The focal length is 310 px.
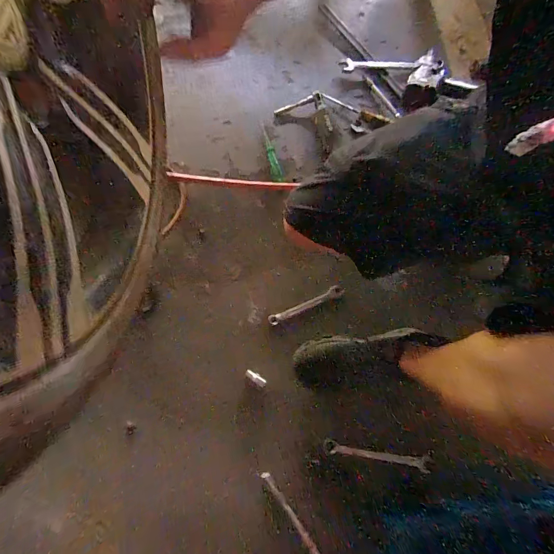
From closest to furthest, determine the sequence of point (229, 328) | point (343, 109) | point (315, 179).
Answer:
point (229, 328) → point (315, 179) → point (343, 109)

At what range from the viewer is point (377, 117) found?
2.448 ft

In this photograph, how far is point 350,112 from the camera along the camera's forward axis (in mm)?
770

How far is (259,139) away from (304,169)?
0.463 ft

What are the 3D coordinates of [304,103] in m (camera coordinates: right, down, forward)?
(0.068, -0.428, 0.755)

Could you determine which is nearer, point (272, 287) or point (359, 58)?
point (272, 287)

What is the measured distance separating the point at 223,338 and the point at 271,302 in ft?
0.384

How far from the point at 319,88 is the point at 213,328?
65.3 cm

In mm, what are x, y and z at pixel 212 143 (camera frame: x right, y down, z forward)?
(-156, -323, 741)

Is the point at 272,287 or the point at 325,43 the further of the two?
the point at 325,43

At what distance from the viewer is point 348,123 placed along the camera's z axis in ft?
2.527

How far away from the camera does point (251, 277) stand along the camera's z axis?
24.75 inches

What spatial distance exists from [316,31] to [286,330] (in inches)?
32.05

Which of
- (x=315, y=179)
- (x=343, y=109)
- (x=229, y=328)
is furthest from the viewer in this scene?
(x=343, y=109)

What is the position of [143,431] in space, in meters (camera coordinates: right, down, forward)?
(-0.204, 0.235, 0.467)

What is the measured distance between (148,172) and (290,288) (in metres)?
0.339

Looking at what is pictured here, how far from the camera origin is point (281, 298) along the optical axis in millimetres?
626

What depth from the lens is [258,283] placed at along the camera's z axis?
2.062 feet

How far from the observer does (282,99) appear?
2.560ft

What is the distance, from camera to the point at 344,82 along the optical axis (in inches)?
30.83

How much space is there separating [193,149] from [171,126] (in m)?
0.077

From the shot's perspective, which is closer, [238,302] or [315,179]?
[238,302]

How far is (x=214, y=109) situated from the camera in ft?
2.493
